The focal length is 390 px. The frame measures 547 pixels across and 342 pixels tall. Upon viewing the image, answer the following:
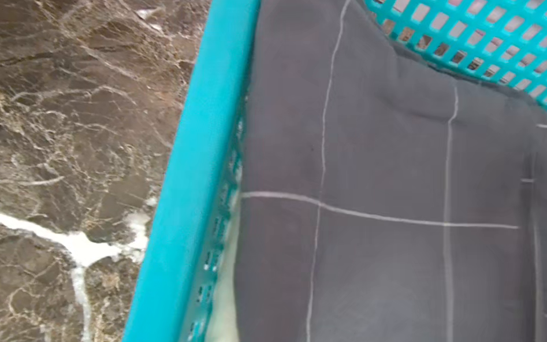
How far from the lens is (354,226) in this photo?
0.524 feet

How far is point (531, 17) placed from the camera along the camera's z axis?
0.558 feet

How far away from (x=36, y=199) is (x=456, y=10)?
0.702ft

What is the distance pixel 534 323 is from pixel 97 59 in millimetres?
256

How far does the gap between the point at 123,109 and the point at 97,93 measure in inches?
0.54

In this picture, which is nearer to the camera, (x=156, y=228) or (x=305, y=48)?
(x=156, y=228)

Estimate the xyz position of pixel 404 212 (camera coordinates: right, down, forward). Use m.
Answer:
(0.060, 0.018, 0.169)

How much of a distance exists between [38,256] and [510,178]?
236 millimetres

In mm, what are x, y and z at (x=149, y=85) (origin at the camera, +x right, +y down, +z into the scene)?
(-62, -40, 222)

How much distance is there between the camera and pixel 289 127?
13.6 centimetres

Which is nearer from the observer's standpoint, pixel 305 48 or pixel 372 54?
pixel 305 48

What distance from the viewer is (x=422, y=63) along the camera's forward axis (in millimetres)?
198

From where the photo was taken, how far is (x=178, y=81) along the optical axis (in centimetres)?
22.4

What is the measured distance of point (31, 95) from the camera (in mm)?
212

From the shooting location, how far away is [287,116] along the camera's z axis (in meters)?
0.14

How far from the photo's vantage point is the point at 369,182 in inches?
6.54

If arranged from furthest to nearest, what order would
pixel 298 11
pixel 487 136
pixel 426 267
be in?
pixel 487 136 > pixel 426 267 > pixel 298 11

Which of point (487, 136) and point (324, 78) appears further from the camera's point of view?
point (487, 136)

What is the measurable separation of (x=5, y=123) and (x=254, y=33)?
0.15 m

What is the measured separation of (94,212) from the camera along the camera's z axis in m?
0.20

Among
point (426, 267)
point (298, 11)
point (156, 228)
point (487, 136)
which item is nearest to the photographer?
point (156, 228)

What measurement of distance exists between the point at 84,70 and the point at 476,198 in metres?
0.21

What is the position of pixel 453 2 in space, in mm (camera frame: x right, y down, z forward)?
(83, -71, 176)
